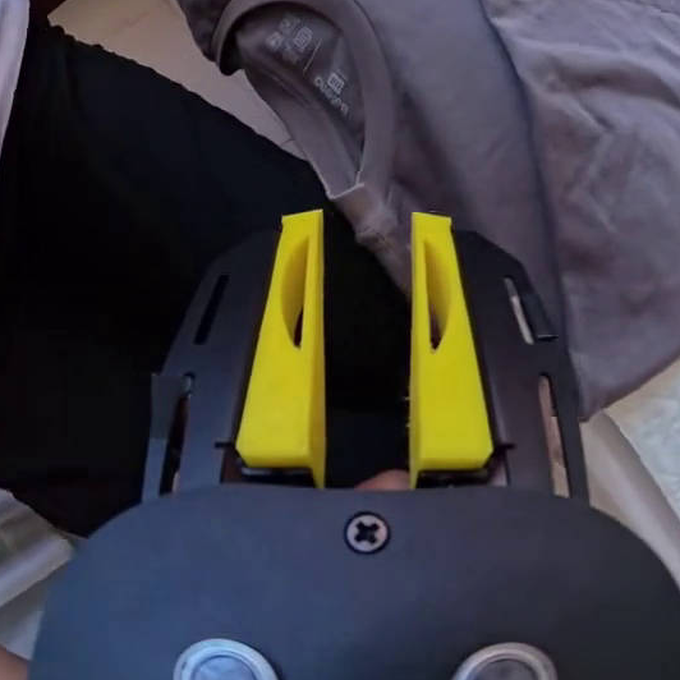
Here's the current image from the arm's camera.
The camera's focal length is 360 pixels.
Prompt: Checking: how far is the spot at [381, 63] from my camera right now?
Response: 6.2 in.

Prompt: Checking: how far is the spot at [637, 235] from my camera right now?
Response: 5.3 in.

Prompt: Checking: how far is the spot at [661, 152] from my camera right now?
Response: 4.8 in.

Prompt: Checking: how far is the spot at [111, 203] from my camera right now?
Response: 6.8 in.

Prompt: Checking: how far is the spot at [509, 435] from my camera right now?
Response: 2.6 in.

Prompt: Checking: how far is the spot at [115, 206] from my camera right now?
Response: 6.8 in.

